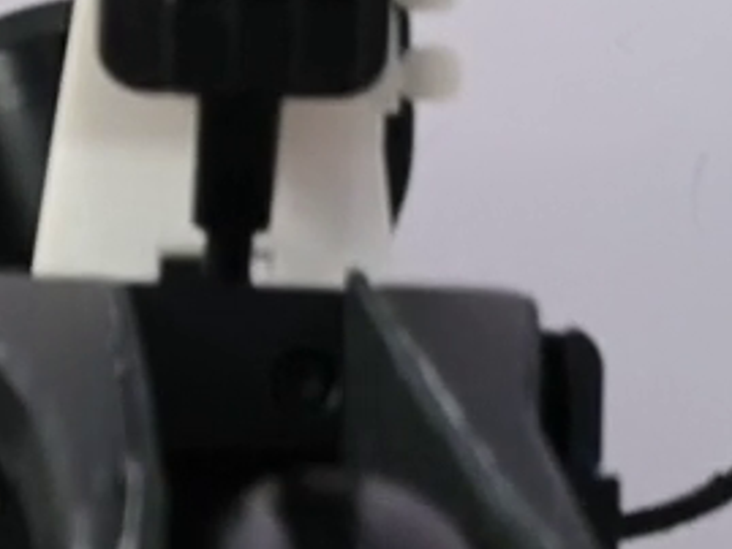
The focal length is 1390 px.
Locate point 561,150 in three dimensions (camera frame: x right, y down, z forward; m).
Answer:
(0.096, -0.061, 0.687)

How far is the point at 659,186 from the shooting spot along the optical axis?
2.274 feet

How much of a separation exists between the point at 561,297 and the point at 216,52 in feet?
1.819

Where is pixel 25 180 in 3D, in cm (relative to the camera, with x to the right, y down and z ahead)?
(-5.8, -1.7, 23.3)

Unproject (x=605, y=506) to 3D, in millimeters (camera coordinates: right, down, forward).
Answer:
(31, 30, 178)

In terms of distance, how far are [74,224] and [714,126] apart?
55.5 centimetres

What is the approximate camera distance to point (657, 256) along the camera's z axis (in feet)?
2.295

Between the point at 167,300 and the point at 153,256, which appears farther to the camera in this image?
the point at 153,256

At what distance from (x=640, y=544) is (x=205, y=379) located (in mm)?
612

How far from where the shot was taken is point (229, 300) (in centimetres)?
15.7

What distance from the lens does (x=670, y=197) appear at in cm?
69.4

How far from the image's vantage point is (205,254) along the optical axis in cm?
17.3

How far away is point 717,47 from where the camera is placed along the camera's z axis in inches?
26.82

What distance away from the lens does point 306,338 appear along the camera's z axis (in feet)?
0.518

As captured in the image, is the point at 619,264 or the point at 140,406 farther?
the point at 619,264

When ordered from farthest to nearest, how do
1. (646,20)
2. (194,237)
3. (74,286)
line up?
(646,20)
(194,237)
(74,286)

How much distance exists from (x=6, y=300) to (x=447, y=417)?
0.164 ft

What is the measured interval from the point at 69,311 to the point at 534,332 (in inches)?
1.87

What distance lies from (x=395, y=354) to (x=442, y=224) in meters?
0.567

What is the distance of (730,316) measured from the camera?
70.8 cm

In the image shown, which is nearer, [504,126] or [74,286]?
[74,286]

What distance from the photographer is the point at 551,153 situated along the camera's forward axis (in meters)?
0.687

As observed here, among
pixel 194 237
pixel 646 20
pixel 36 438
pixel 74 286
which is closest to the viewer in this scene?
pixel 36 438
